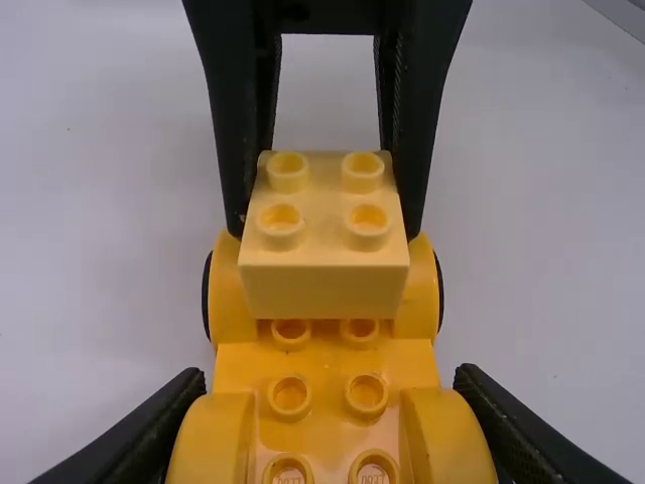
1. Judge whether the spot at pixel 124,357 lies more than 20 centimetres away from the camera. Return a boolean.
false
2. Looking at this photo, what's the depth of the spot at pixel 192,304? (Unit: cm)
12.6 centimetres
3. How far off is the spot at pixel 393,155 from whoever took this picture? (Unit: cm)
9.1 centimetres
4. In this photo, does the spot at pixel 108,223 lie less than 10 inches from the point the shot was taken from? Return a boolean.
true
